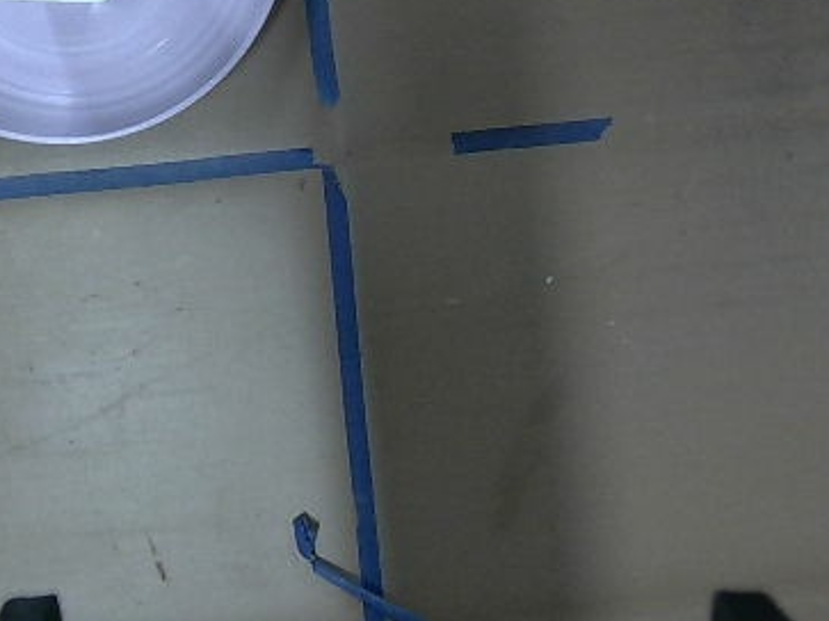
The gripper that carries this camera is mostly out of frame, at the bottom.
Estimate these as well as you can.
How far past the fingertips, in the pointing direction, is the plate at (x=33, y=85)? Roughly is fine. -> 13in
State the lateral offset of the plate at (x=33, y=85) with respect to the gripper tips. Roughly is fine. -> 5in left
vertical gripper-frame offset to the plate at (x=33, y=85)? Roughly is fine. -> 3in up
